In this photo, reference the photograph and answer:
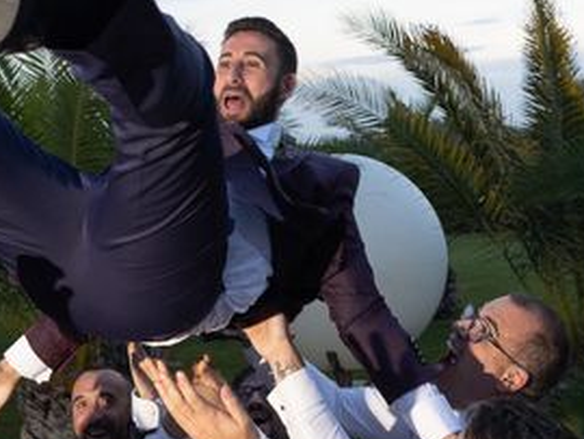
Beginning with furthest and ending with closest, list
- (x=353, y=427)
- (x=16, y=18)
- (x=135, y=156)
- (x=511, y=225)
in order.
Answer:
(x=511, y=225)
(x=353, y=427)
(x=135, y=156)
(x=16, y=18)

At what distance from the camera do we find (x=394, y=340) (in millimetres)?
4170

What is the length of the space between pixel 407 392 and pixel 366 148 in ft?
33.0

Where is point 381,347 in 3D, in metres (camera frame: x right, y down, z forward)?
(0.24, 0.33, 4.14)

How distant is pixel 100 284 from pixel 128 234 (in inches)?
7.2

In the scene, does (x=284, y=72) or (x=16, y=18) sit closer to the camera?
(x=16, y=18)

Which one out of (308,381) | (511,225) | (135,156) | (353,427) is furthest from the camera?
(511,225)

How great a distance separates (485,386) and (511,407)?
101 centimetres

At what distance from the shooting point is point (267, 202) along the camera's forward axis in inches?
148

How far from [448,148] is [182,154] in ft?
27.7

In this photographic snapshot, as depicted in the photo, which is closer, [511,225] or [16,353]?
[16,353]

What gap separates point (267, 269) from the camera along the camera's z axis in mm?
3707

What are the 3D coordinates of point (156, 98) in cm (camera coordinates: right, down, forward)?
(-25, -22, 286)

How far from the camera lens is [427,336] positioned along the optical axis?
1909 cm

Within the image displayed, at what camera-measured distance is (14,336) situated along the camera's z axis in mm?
12928

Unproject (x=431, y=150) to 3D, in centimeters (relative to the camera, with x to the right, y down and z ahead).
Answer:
(100, -50, 1127)

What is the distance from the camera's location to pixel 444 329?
64.3 feet

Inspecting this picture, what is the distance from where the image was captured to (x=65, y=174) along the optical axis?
3429 millimetres

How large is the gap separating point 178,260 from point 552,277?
8.83 m

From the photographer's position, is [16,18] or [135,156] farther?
[135,156]

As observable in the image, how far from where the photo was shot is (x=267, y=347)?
147 inches

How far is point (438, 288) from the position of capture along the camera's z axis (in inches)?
352

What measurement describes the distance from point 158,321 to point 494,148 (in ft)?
27.2
